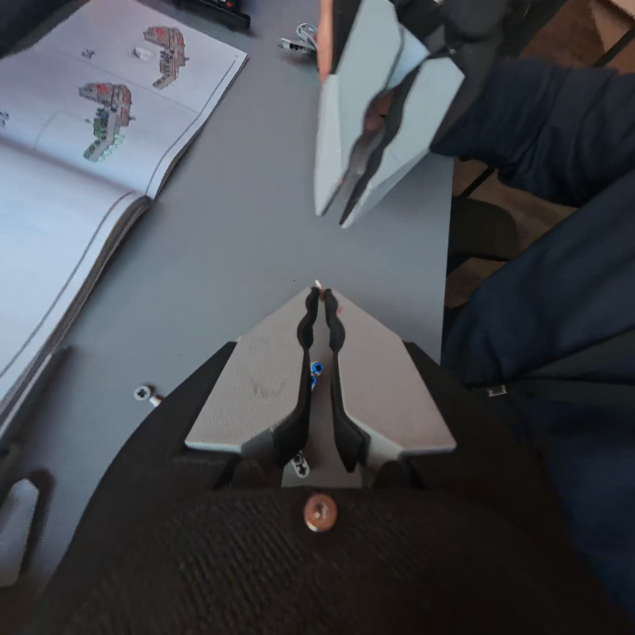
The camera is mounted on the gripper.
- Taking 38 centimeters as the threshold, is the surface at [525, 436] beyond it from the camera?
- no
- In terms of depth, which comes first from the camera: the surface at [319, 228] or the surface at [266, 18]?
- the surface at [319, 228]
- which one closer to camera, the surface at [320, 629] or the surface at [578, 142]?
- the surface at [320, 629]
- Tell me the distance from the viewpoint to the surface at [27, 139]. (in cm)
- 18.3 centimeters
